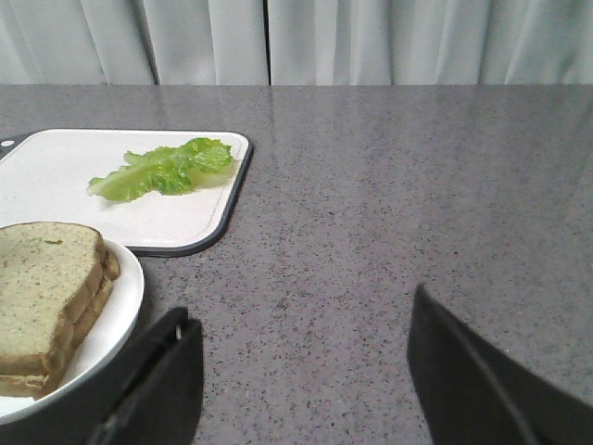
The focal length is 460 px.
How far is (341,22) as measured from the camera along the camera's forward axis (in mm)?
713

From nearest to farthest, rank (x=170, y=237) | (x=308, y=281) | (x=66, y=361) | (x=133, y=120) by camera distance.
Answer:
(x=66, y=361) → (x=308, y=281) → (x=170, y=237) → (x=133, y=120)

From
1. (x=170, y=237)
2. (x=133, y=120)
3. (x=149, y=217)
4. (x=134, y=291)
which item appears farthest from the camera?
(x=133, y=120)

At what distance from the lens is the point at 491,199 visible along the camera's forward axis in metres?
0.484

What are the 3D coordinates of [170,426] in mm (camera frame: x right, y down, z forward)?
(-25, 44, 94)

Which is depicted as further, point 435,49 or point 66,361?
point 435,49

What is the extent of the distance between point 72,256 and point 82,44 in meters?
0.532

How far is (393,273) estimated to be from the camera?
1.312 ft

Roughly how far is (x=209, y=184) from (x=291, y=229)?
0.392 feet

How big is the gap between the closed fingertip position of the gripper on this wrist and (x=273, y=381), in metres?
0.219

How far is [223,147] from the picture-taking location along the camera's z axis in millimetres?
537

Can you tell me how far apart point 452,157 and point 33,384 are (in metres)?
0.481

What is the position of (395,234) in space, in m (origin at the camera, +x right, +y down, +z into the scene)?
(0.098, 0.022, 0.442)

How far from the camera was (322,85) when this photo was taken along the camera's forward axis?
761 mm

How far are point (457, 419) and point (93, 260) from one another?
33.1cm

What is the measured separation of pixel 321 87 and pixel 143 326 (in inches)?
20.53

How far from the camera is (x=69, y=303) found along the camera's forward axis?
1.075ft

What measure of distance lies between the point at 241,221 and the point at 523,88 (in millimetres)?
528

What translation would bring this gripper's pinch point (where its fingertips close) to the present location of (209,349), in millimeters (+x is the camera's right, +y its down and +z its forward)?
(-65, 71, 224)

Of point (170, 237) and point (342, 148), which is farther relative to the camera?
point (342, 148)

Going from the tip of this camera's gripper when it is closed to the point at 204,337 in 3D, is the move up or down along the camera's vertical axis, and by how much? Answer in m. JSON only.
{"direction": "down", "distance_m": 0.064}

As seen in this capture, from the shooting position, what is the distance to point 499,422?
0.068m

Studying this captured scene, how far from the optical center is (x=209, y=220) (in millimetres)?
460

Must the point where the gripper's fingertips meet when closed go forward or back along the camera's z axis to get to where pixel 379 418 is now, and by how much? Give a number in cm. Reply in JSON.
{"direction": "forward", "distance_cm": 17.8}

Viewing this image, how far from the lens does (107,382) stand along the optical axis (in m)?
0.079

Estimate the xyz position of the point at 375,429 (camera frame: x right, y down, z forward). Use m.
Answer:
(0.051, 0.136, 0.288)
